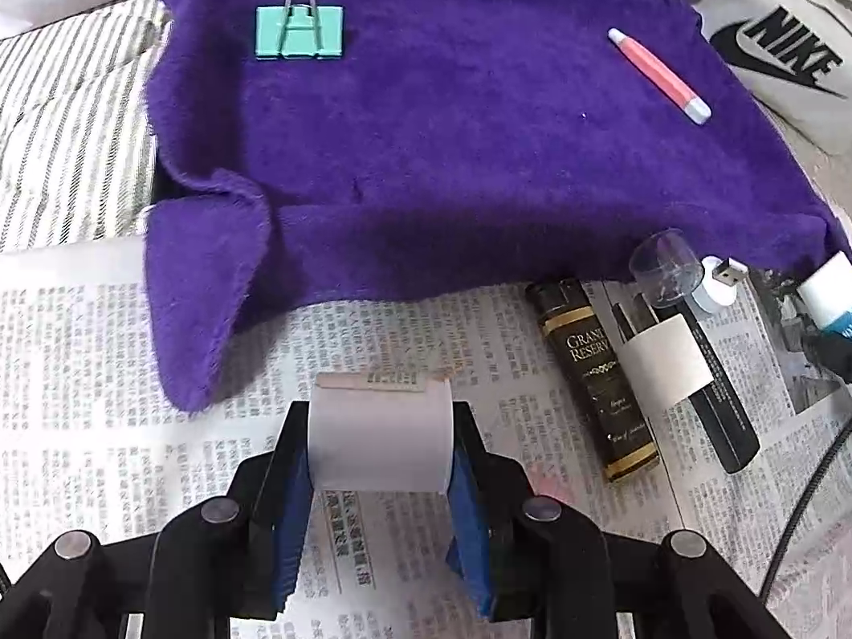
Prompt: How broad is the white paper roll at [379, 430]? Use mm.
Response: approximately 31 mm

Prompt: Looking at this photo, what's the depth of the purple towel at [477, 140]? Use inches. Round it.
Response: approximately 8 in

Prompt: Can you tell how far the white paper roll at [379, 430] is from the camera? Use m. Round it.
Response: approximately 0.10 m

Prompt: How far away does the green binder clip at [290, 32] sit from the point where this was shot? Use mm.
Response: approximately 211 mm

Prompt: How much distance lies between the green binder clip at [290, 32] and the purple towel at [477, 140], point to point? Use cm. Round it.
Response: approximately 10 cm

